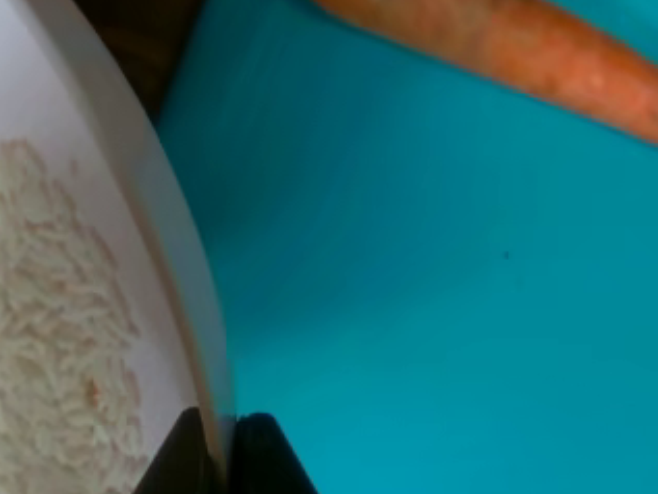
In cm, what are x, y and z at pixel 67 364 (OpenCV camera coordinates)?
(-4.4, 2.0, 11.0)

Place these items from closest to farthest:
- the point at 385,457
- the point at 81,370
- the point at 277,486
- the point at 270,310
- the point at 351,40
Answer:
1. the point at 277,486
2. the point at 81,370
3. the point at 351,40
4. the point at 270,310
5. the point at 385,457

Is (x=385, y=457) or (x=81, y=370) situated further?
(x=385, y=457)

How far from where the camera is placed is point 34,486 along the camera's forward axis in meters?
0.12

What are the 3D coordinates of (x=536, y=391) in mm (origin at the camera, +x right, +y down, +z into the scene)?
(64, 45, 227)

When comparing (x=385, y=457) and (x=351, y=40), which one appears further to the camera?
(x=385, y=457)

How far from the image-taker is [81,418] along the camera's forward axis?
0.11 metres

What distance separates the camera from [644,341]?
0.22 metres

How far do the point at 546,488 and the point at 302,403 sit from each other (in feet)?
0.28

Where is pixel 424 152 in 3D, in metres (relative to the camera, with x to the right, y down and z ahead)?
(0.026, -0.027, 0.196)

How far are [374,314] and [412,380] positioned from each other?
0.03 m

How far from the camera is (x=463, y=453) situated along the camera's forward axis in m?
0.24

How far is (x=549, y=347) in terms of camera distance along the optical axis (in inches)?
8.69

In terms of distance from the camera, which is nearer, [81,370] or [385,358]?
[81,370]

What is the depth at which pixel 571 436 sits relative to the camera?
0.23 m

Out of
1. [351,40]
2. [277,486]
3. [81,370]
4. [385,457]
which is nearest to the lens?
[277,486]

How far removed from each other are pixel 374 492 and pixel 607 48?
0.16 m

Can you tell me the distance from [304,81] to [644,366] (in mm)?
135

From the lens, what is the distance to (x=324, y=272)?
0.21 metres

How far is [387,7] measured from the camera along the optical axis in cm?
15.7

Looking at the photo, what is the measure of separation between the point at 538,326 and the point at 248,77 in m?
0.12

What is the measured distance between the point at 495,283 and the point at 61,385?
139 mm

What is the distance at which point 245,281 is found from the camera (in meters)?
0.21
